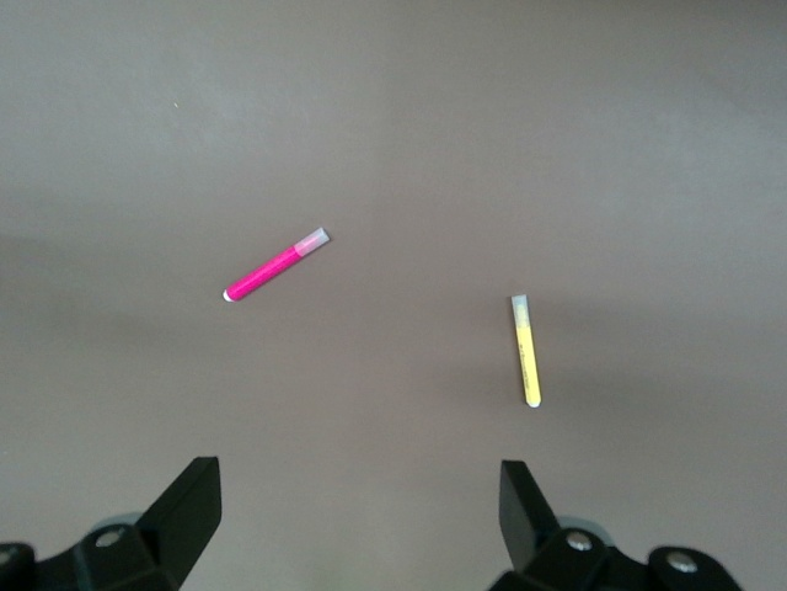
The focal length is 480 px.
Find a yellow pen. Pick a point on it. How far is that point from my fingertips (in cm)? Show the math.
Where the fingertips would meet: pixel (365, 470), depth ≈ 16.4 cm
Yellow pen: pixel (520, 301), depth ≈ 52.6 cm
Ahead = object depth - fingertip depth = 52.6 - 16.4 = 36.2 cm
Right of the fingertips ≈ 14.8 cm
Down from the fingertips ≈ -5.6 cm
Total distance = sqrt(ahead^2 + right^2 + down^2) = sqrt(36.2^2 + 14.8^2 + (-5.6)^2) = 39.5 cm
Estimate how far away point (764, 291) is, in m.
0.52
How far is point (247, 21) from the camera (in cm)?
46.7
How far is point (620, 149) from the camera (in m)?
0.49
